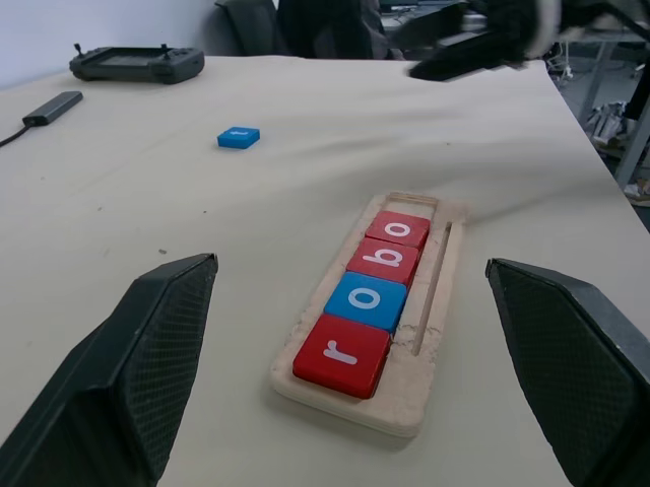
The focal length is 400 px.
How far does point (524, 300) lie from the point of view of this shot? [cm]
8.5

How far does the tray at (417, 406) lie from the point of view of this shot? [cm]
14.8

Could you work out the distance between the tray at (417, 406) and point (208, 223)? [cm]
19.0

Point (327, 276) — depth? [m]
0.212

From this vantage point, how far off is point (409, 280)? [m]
0.207

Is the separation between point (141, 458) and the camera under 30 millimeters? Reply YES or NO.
NO

